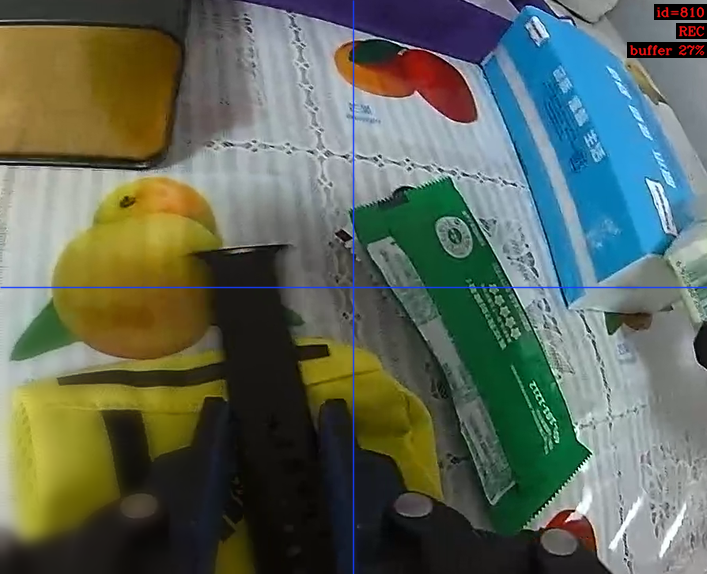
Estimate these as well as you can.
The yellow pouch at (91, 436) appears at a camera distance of 91 millimeters.
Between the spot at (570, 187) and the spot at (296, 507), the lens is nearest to the spot at (296, 507).
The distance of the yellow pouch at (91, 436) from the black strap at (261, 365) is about 49 millimeters.
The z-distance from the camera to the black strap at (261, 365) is 126 millimeters.
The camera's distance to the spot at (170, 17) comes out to 106 millimeters.
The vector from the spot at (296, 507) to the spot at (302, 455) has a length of 13 millimeters.
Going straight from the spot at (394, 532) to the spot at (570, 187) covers 187 millimeters.
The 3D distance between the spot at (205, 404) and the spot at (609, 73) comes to 255 millimeters.
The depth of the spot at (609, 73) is 222 millimeters.
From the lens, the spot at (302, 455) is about 113 millimeters away.
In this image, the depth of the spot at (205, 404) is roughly 110 millimeters.
